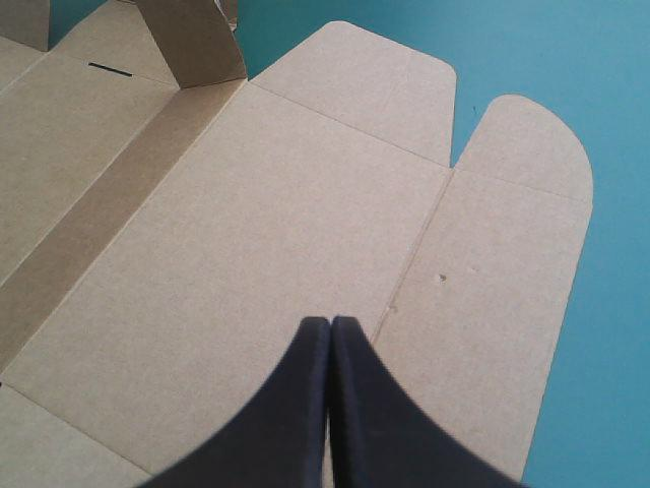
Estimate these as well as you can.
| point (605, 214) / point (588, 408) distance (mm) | 133 |
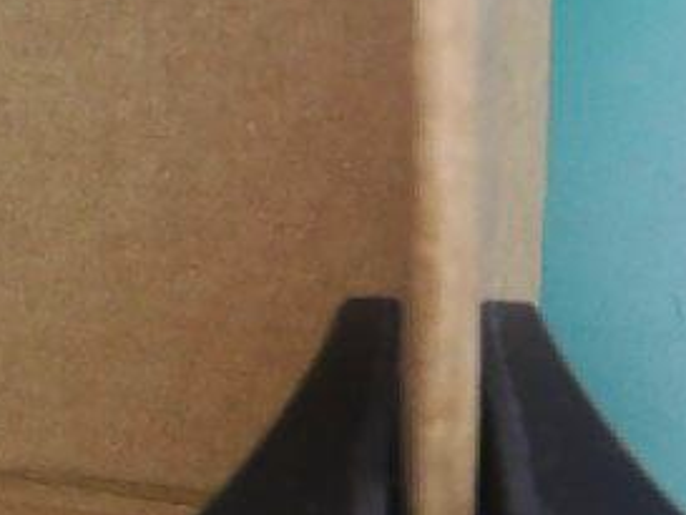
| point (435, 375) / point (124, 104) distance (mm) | 100 |
